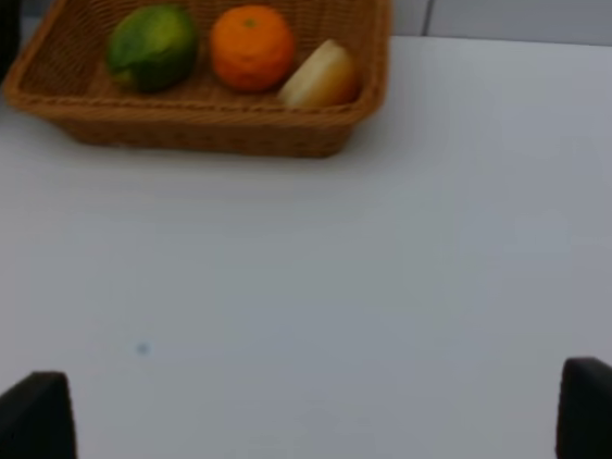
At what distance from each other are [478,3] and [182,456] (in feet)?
1.572

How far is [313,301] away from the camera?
0.450 m

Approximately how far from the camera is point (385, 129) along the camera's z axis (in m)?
0.569

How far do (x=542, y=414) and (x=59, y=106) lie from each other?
391 millimetres

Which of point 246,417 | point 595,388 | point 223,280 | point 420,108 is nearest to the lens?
point 595,388

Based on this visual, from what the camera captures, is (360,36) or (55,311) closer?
(55,311)

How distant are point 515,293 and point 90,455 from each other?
29.1 centimetres

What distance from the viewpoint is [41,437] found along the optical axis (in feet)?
0.345

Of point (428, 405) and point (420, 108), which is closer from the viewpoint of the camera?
point (428, 405)

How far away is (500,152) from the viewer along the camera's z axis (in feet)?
1.799

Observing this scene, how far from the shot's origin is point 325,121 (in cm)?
47.3

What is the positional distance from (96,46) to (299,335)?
356 millimetres

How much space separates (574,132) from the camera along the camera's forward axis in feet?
1.849

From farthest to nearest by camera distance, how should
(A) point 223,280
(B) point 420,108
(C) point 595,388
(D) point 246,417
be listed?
1. (B) point 420,108
2. (A) point 223,280
3. (D) point 246,417
4. (C) point 595,388

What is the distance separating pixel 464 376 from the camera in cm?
41.1

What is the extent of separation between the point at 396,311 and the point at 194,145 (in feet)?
0.716

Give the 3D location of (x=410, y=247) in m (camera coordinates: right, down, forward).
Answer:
(0.076, 0.013, 0.481)

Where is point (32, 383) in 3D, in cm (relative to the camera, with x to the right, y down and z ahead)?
(-4.6, 2.6, 10.9)

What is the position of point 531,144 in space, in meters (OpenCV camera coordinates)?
(0.187, -0.071, 0.554)

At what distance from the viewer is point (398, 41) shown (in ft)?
2.159

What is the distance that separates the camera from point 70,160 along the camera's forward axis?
54.8 centimetres

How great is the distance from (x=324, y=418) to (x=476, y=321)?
123 mm

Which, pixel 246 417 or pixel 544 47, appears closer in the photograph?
pixel 246 417
